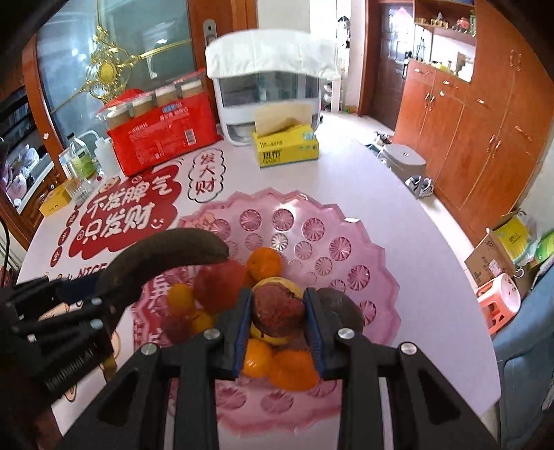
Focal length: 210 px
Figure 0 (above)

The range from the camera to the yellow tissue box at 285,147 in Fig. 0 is forty centimetres.
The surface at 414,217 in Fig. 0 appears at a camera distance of thirty-three centimetres.
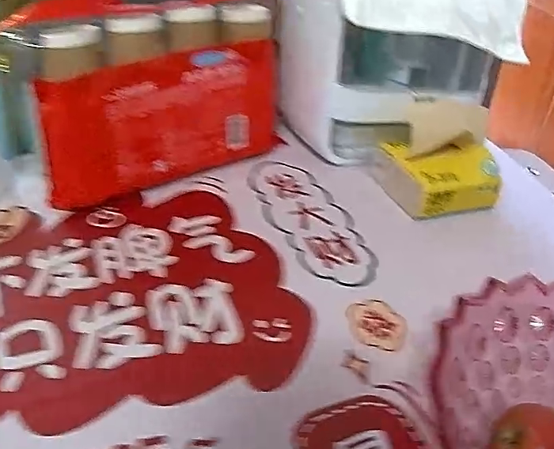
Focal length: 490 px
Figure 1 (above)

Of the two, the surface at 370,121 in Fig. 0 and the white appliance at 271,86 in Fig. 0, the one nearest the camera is the white appliance at 271,86 in Fig. 0.
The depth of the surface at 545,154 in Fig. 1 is one hundred ninety-six centimetres.
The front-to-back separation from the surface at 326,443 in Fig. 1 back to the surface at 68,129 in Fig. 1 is thirteen centimetres.
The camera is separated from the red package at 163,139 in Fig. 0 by forty-four centimetres.
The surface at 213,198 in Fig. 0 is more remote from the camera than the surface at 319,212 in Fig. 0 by twelve centimetres.
